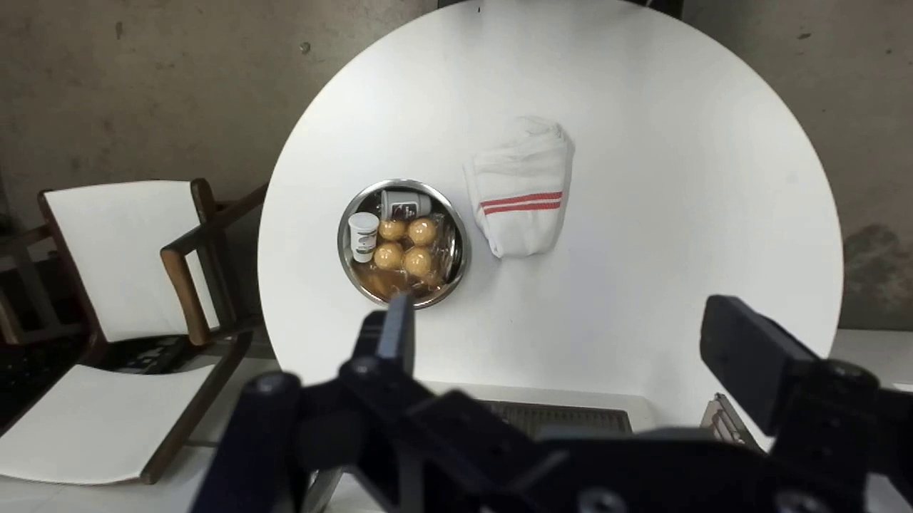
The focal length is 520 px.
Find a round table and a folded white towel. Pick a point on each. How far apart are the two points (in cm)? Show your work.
Round table: at (677, 213), depth: about 82.9 cm
Folded white towel: at (523, 171), depth: about 81.3 cm
Difference across the image: about 25.5 cm
Depth difference = 82.9 - 81.3 = 1.6 cm
Total distance = sqrt(difference across the image^2 + depth difference^2) = sqrt(25.5^2 + 1.6^2) = 25.6 cm
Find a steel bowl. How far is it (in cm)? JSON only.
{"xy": [342, 246], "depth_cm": 84.3}
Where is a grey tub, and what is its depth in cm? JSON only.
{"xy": [405, 204], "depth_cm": 80.8}
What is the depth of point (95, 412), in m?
1.29
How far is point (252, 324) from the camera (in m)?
1.42
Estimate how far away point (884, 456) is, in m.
0.12
